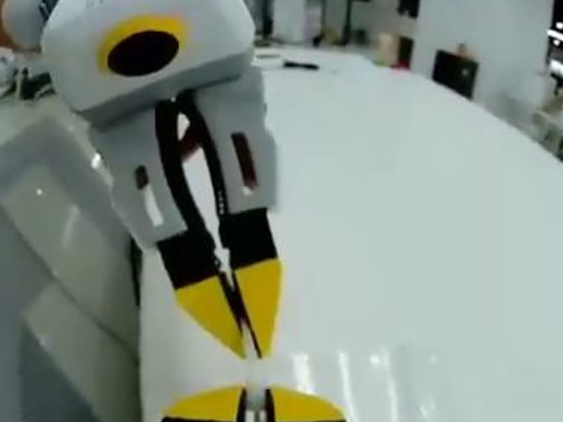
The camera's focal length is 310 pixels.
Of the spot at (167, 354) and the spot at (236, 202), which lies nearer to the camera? The spot at (236, 202).
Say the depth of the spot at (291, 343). 23.6 cm.
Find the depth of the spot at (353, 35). 464.9 cm.
